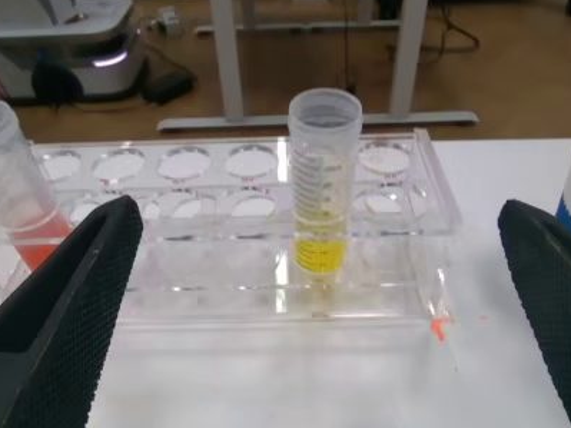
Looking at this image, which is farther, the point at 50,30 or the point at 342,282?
the point at 50,30

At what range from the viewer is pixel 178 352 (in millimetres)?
248

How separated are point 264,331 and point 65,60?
193.3 centimetres

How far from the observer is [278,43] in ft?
7.658

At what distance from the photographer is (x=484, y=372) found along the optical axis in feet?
0.762

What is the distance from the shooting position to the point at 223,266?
26.3 cm

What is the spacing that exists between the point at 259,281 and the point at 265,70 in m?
1.967

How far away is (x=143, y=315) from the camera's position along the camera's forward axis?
266 millimetres

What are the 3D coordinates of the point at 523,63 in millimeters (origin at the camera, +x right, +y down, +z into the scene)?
(1051, -663, 2070)

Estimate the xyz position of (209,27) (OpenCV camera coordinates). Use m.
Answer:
(-0.402, -0.987, 2.504)

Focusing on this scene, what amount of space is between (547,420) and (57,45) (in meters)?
2.028

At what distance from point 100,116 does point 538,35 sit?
6.828 feet

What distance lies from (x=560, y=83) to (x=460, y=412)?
210.2cm

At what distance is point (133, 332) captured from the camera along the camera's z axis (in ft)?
0.848

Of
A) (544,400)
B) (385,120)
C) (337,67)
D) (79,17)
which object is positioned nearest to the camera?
(544,400)

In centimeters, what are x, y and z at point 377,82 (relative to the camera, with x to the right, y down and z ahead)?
(38.9, -55.8, 199.5)

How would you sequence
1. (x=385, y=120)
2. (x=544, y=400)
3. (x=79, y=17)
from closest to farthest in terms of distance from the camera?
(x=544, y=400) → (x=385, y=120) → (x=79, y=17)

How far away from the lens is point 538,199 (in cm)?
32.9

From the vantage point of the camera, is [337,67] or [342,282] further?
[337,67]

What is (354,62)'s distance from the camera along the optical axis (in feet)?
7.034

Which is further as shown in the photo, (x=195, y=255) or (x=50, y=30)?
(x=50, y=30)

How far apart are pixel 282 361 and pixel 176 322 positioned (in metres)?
0.065

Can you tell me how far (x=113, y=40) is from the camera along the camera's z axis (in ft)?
6.179
